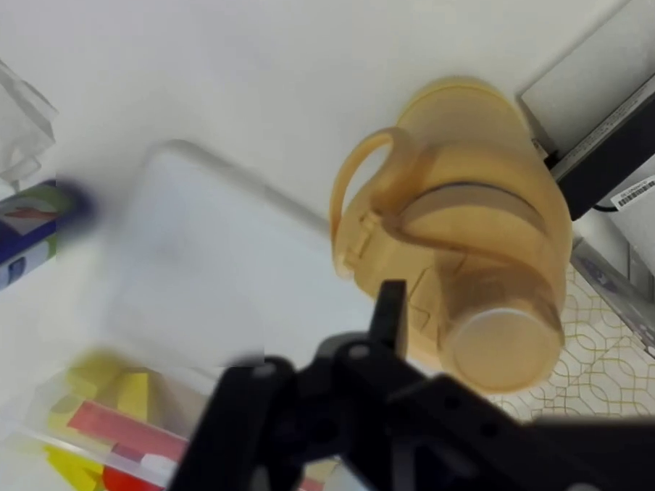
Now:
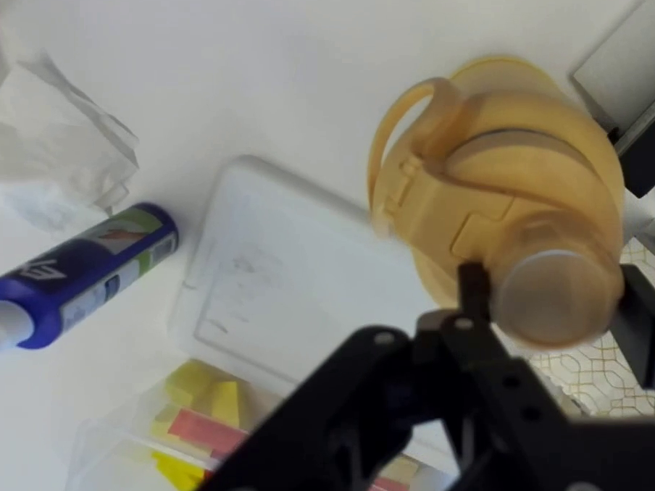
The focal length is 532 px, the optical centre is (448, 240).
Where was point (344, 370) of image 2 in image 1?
on the gripper
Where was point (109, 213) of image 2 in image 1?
[15, 188]
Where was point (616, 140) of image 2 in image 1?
[555, 162]
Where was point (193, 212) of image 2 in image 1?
[114, 194]
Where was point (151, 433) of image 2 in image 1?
[47, 425]
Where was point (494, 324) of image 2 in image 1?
moved
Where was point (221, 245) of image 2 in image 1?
[143, 231]
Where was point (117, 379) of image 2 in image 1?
[10, 366]
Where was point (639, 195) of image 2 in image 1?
[574, 218]
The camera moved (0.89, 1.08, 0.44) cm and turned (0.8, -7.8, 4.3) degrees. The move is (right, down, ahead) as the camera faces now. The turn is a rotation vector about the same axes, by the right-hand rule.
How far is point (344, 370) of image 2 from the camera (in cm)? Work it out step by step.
In image 1: it moves with the camera, so can't triangulate
Depth ≈ 10.7 cm
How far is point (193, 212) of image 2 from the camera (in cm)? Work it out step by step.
In image 1: (114, 194)
Lens distortion: small
Corrected for the turn = (114, 194) rotated by (-0.8, 7.8, -4.3) degrees = (206, 225)
Shift in x = 206 − 193 = 13 px
Pixels from centre = 206 − 448 = -242 px
Depth = (focal length × move right − pixels from centre × move ahead) ÷ shift = (532 × 0.89 − (-242) × 0.44) ÷ 13 = (473.48 − (-106.48)) ÷ 13 = 579.96 ÷ 13 = 44.6 cm
